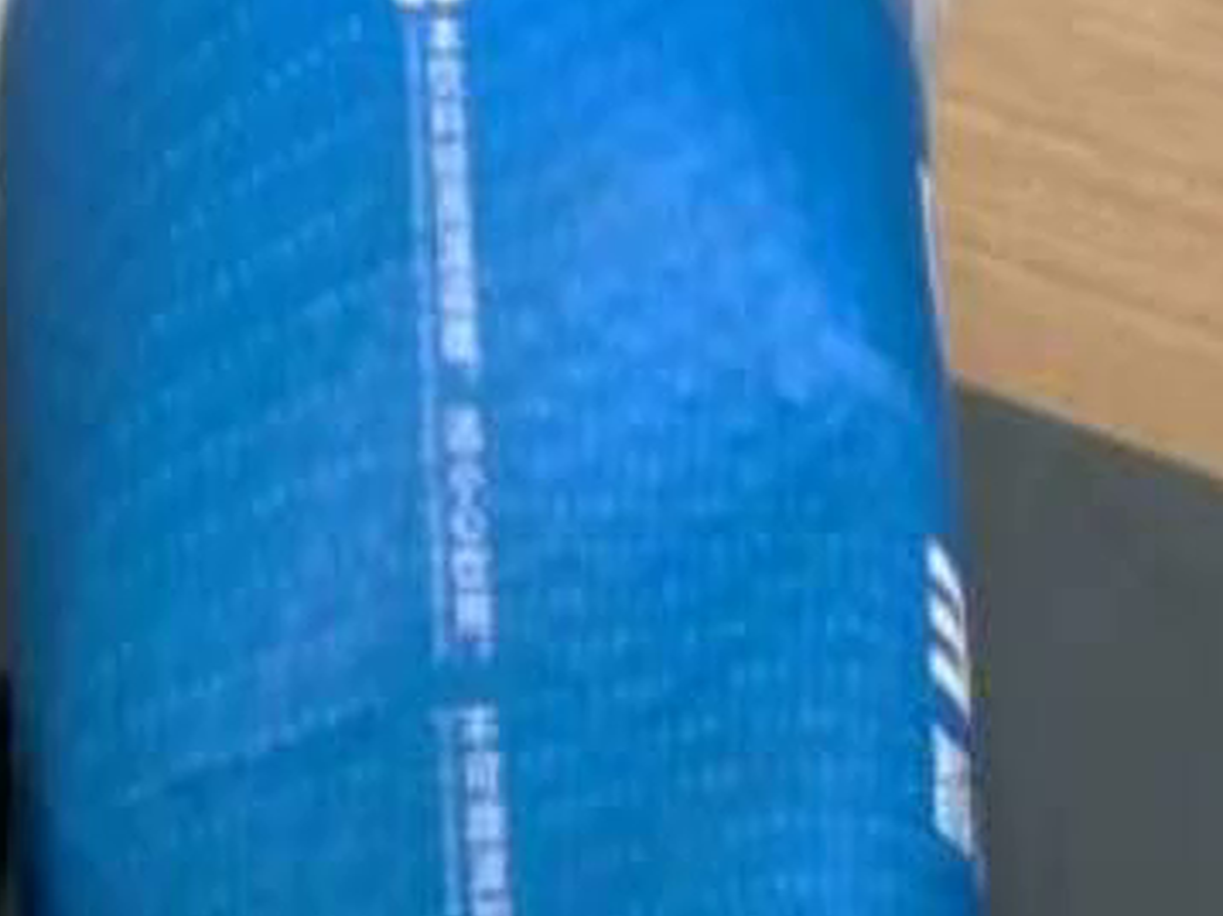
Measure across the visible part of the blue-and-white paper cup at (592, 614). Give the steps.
Physical size ~ 6.4 cm
Endpoints: (22, 635), (961, 601)
Apparent size = sqrt((961 - 22)**2 + (635 - 601)**2) = 940 px
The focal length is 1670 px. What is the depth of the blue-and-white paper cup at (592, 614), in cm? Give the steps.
Distance from the camera = focal length * physical size / apparent size = 1670 * 6.4 / 940 = 11.4 cm
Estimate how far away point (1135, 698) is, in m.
0.191
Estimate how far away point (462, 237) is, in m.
0.104
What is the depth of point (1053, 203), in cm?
24.3
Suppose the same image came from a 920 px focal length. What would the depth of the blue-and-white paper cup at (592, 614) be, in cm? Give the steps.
Distance from the camera = focal length * physical size / apparent size = 920 * 6.4 / 940 = 6.3 cm
